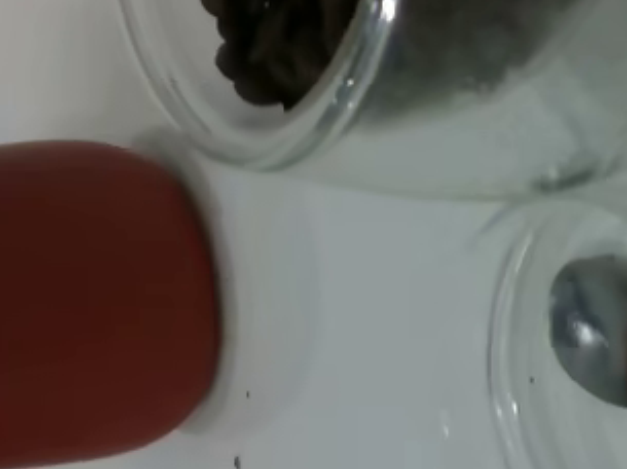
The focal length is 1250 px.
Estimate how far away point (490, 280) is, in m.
0.265
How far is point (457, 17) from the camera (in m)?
0.153
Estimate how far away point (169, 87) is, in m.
0.197
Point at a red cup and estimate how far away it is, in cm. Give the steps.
Position in the image: (21, 293)
Opposite edges: (0, 146), (40, 463)
Apparent size = sqrt((40 - 0)**2 + (463 - 146)**2) = 320 px
Actual size ~ 8.7 cm
Distance from the camera = focal length * actual size / apparent size = 1250 * 8.7 / 320 = 34.0 cm
